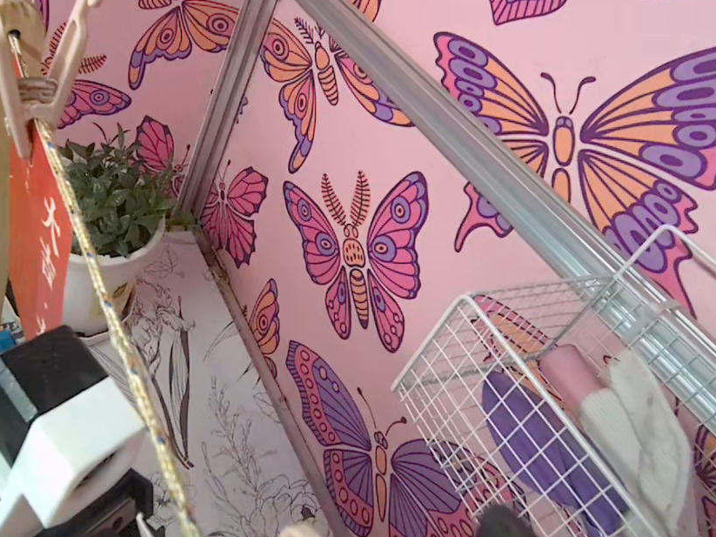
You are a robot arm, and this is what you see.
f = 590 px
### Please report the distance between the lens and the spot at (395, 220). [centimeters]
61.7

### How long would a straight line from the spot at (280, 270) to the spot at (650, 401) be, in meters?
0.488

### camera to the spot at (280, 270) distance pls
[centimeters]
76.8

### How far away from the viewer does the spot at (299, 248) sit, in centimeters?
73.8

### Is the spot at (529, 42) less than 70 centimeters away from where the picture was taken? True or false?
true

